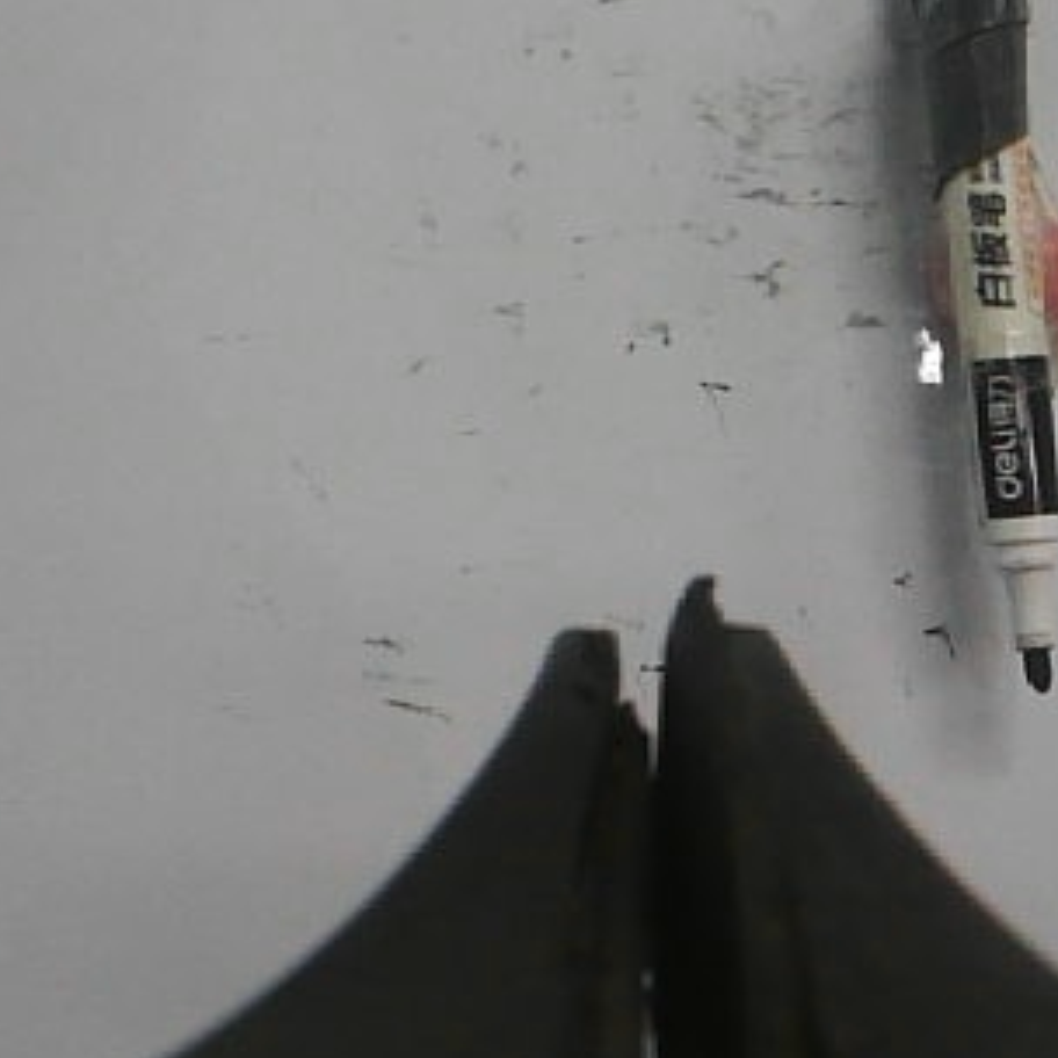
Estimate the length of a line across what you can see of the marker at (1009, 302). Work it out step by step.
Physical size ≈ 1.6 cm
Edges: (950, 311), (1043, 298)
Size in pixels = √((1043 - 950)² + (311 - 298)²) = 94 px
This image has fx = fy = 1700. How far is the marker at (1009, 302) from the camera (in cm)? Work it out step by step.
Distance from the camera = focal length · physical size / size in pixels = 1700 · 1.6 / 94 = 28.9 cm
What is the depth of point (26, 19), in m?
0.34
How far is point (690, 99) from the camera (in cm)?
33.1
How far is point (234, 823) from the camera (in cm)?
32.6
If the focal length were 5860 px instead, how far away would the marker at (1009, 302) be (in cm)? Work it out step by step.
Distance from the camera = focal length · physical size / size in pixels = 5860 · 1.6 / 94 = 99.7 cm
